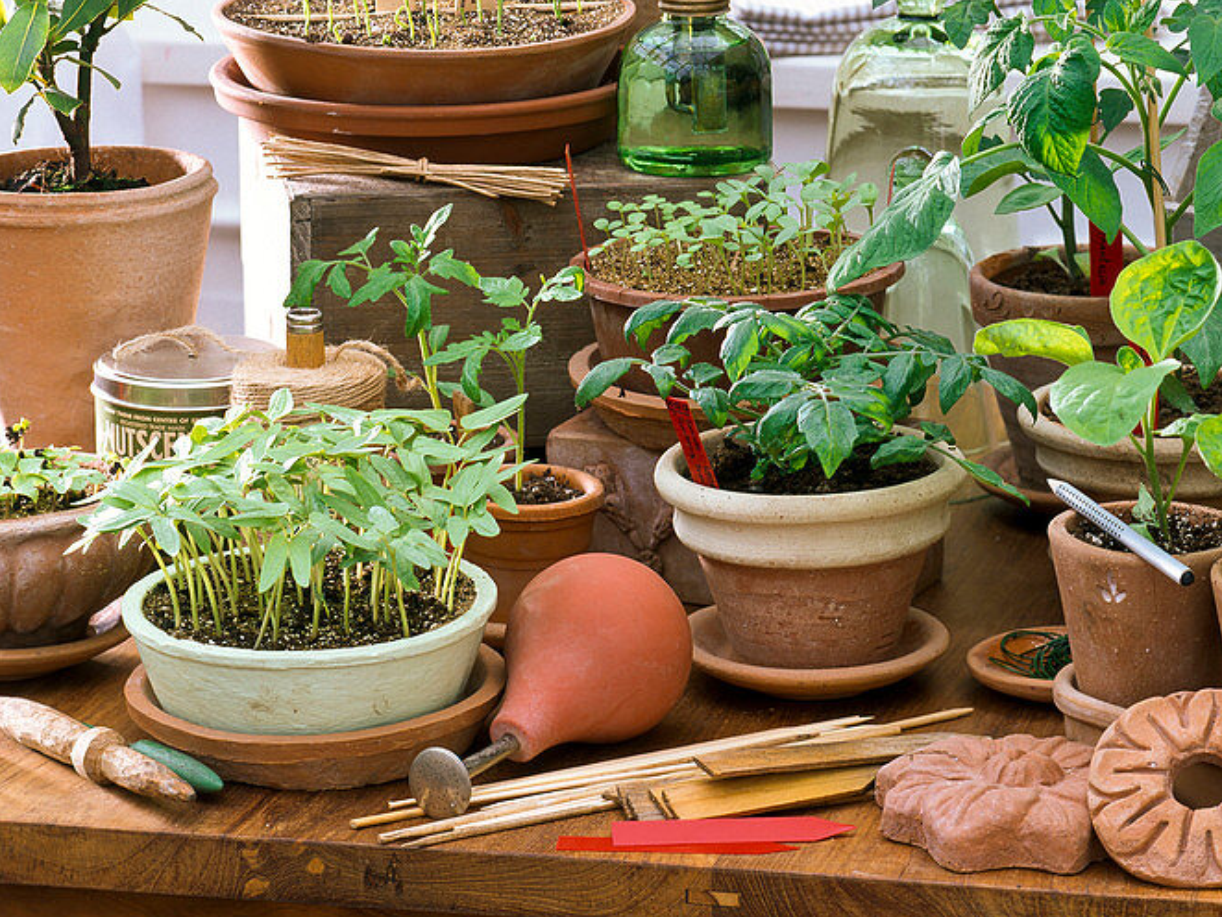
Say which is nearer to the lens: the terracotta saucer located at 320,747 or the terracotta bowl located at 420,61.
the terracotta saucer
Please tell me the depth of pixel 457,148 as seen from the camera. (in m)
2.57 meters
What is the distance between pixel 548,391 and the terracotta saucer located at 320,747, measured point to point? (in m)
0.55 meters
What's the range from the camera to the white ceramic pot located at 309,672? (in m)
2.01 meters
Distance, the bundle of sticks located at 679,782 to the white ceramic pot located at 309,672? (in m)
0.22 meters
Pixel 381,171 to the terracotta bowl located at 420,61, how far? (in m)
0.08 meters
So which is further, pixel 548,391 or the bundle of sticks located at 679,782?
pixel 548,391
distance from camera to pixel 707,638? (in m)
2.20 meters
